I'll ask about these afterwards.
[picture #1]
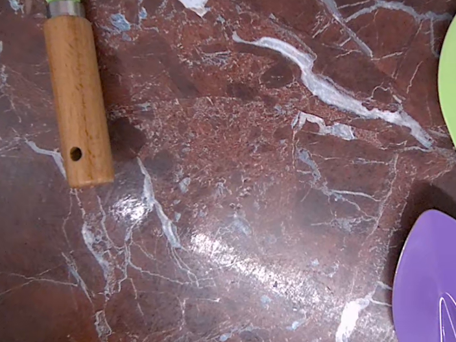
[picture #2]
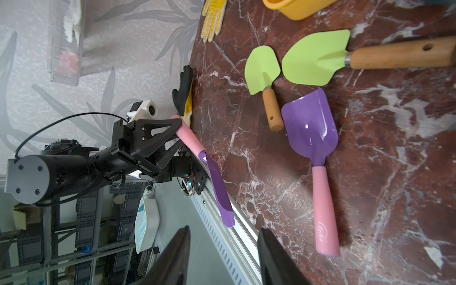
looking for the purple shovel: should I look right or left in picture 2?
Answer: right
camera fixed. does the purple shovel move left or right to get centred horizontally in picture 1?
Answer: left
